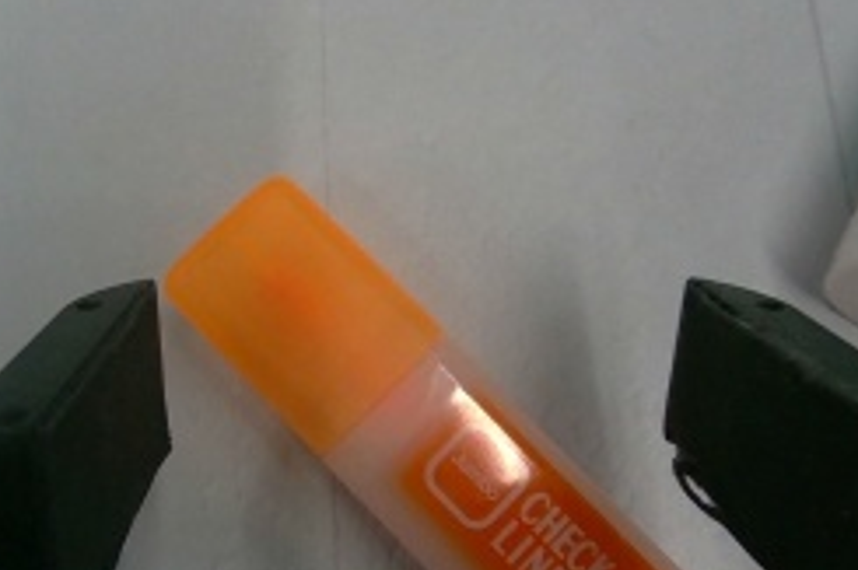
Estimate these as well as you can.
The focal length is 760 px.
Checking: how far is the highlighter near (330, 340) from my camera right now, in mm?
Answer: 110 millimeters
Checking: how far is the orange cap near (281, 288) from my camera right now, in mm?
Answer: 111 millimeters
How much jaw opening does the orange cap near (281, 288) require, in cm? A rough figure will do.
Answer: 3 centimeters
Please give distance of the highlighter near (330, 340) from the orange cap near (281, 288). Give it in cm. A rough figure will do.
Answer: 1 centimeter
